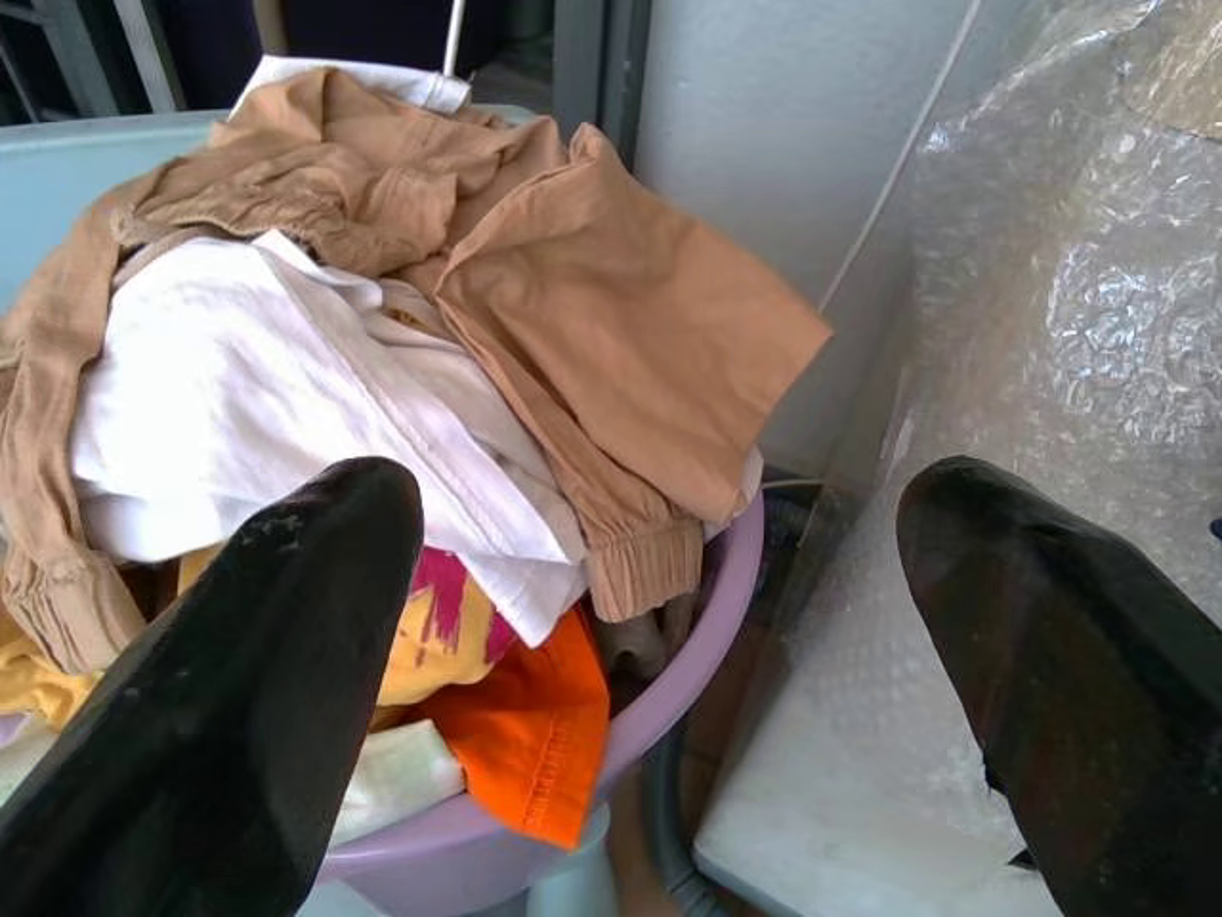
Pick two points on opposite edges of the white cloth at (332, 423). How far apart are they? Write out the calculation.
Physical span: about 14.3 cm
Endpoints: (86, 372), (546, 468)
Span in pixels = sqrt((546 - 86)^2 + (468 - 372)^2) = 470 px
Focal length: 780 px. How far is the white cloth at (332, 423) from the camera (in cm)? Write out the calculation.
Distance from the camera = focal length * physical span / span in pixels = 780 * 14.3 / 470 = 23.7 cm
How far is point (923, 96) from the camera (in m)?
0.73
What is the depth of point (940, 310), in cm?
28.8
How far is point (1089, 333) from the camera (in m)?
0.23
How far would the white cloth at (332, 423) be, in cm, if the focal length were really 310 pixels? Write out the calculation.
Distance from the camera = focal length * physical span / span in pixels = 310 * 14.3 / 470 = 9.4 cm
